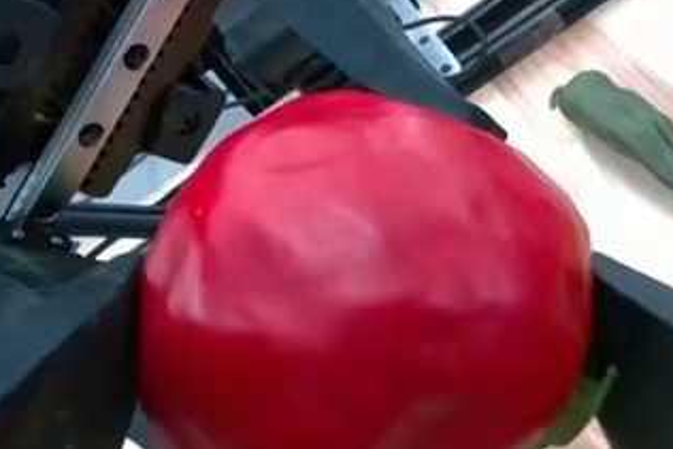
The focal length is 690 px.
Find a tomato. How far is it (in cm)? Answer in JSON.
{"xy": [365, 273], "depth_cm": 7.9}
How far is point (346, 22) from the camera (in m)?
0.107
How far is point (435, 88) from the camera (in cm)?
10.2
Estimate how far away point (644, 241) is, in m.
0.354
